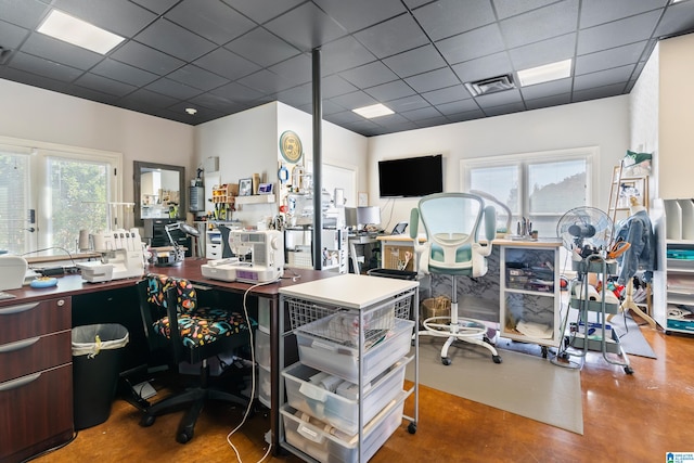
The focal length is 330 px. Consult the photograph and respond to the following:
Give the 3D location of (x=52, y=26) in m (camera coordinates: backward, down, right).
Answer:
(-2.76, -1.74, -2.50)

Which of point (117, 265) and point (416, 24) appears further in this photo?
point (416, 24)

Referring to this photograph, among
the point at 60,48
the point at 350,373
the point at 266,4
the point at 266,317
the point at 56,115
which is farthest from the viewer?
the point at 56,115

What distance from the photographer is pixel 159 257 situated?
2.64m

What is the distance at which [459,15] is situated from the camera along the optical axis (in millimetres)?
2686

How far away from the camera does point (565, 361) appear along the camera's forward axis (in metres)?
2.63

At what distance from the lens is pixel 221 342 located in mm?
1800

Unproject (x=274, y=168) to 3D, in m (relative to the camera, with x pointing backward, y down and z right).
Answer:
(-4.51, -0.87, -1.00)

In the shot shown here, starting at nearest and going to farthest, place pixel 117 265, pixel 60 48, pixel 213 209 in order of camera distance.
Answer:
pixel 117 265 → pixel 60 48 → pixel 213 209

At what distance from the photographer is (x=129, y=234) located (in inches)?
85.7

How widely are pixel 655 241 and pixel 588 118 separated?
210 cm

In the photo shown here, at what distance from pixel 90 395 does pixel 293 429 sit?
1.23 metres

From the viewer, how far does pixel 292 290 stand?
64.1 inches

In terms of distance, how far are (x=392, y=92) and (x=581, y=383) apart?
3.71m

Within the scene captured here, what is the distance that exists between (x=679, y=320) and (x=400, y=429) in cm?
323

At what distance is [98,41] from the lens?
3.01 meters

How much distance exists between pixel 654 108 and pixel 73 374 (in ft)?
17.4

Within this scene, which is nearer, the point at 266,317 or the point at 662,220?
the point at 266,317

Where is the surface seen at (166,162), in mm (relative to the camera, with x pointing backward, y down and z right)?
(-5137, -1095, -2849)

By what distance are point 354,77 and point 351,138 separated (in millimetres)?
2325

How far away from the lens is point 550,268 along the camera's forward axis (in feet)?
9.02

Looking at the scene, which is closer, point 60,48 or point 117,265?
point 117,265

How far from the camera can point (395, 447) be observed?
1695 mm
